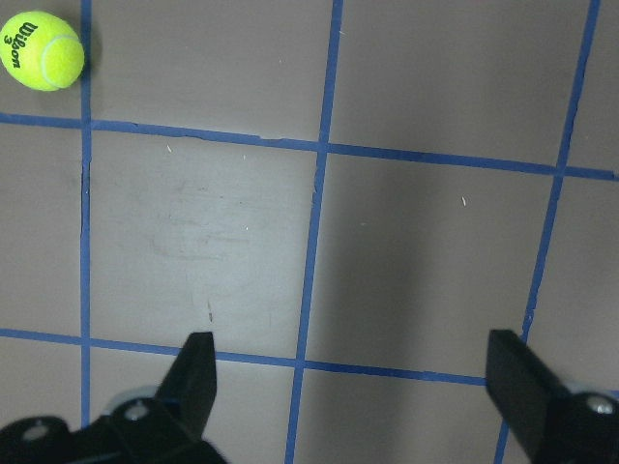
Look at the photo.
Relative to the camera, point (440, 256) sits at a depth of 0.476 meters.
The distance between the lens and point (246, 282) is 0.485 meters.
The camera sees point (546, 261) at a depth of 0.475 meters.
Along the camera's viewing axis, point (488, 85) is 0.440 meters out.
